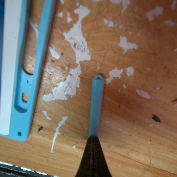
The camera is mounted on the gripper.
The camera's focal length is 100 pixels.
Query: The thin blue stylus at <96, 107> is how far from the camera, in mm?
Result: Roughly 81 mm
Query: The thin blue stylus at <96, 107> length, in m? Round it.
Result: Roughly 0.05 m
